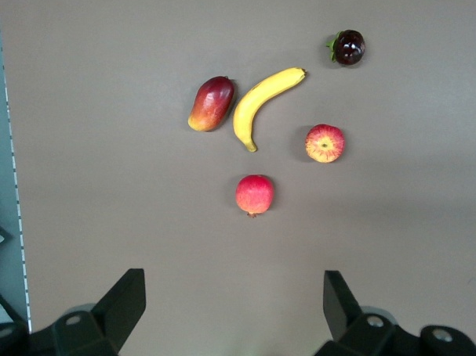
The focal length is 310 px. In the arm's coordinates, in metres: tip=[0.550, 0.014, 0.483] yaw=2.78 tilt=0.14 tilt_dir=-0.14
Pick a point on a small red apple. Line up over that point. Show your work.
Small red apple: at (325, 141)
Spot straight below the gripper: (279, 173)
Gap right in the picture ≈ 0.088 m
Gap up in the picture ≈ 0.067 m
Picture right, in the arm's axes = (cos(yaw), sin(yaw)) = (cos(2.78), sin(2.78)) = (-0.935, 0.354)
Picture up, in the arm's axes = (-sin(yaw), cos(yaw)) = (-0.354, -0.935)
Move = gap right × picture right + gap up × picture up = 0.088 × (-0.935, 0.354) + 0.067 × (-0.354, -0.935) = (-0.106, -0.031) m
Target = tip + move = (0.550, 0.014) + (-0.106, -0.031) = (0.444, -0.017) m
Distance to move = √((-0.106)² + (-0.031)²) = 0.110 m
Lined up already (within 0.02 m)? 0.110 ≥ 0.02, so no
